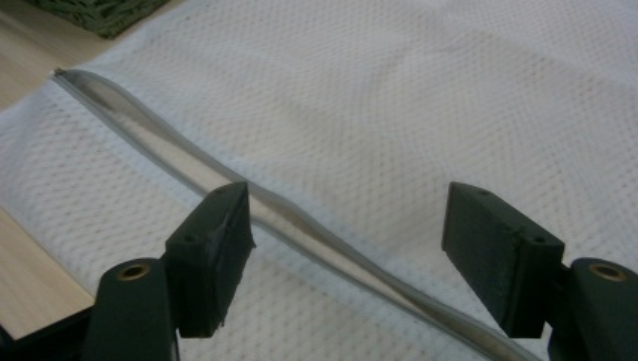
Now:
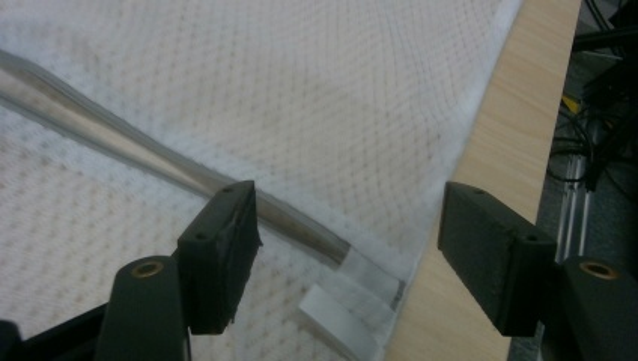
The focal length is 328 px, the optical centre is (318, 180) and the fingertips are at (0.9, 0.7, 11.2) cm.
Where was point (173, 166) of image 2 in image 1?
[395, 292]
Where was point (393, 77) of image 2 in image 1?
[576, 208]
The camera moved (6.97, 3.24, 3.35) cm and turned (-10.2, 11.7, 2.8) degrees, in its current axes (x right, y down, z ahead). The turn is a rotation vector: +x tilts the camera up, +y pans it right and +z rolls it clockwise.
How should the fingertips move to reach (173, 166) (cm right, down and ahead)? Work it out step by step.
In image 1: (395, 292)
Lens distortion: small
With the camera's turn undone = (395, 292) rotated by (10.2, -11.7, -2.8) degrees = (328, 226)
Disparity in x = 328 - 173 = 155 px
Pixels from centre = 328 - 318 = 10 px
Depth = (focal length · move right - pixels from centre · move ahead) / disparity = (328 · 6.97 - 10 · 3.35) / 155 = (2286.16 - 33.5) / 155 = 2252.66 / 155 = 14.5 cm
Right of the camera = (x - centre x) · depth / focal length = (173 - 318) · 14.5 / 328 = -6.4 cm
Down from the camera = (y - centre y) · depth / focal length = (166 - 180) · 14.5 / 328 = -0.6 cm
Offset = (right, down, depth) - fingertips = (-6.4, -0.6, 14.5) - (0.9, 0.7, 11.2) = (-7.3, -1.3, 3.3) cm
If I closed now, would that point be between the fingertips? no
